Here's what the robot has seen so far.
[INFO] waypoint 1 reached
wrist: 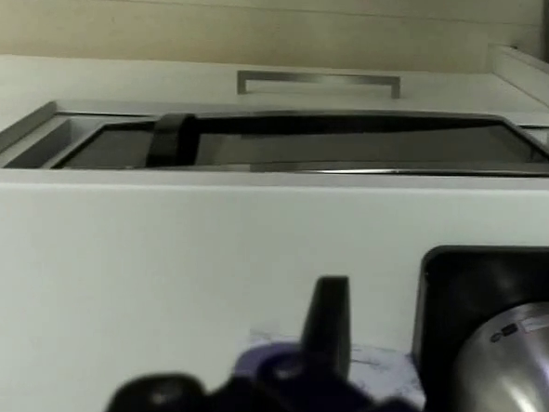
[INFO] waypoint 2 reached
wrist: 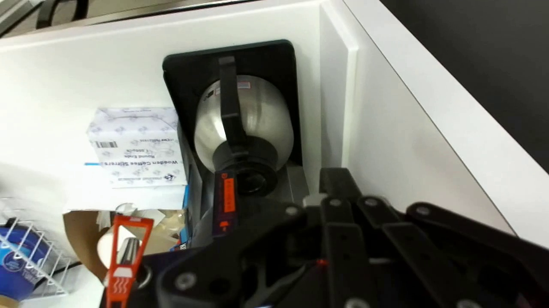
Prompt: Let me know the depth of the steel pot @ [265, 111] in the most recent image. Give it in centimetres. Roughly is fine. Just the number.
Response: 50

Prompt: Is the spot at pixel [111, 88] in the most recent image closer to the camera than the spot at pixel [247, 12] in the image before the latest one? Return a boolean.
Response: true

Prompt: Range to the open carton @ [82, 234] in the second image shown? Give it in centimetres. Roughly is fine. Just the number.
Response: 70

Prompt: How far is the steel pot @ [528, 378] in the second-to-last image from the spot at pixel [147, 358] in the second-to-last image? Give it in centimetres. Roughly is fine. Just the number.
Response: 32

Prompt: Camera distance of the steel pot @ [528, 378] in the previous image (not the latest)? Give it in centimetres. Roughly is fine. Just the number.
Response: 49

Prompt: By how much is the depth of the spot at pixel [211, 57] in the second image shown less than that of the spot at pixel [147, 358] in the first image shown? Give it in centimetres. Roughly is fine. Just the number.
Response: 9

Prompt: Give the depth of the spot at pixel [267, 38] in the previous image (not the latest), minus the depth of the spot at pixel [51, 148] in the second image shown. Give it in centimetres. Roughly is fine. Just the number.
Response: 78

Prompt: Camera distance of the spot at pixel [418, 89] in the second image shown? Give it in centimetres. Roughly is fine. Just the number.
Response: 26

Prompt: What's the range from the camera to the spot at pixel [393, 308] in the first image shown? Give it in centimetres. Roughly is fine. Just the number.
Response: 58

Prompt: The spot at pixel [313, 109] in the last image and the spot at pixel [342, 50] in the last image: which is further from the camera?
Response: spot at pixel [313, 109] in the last image

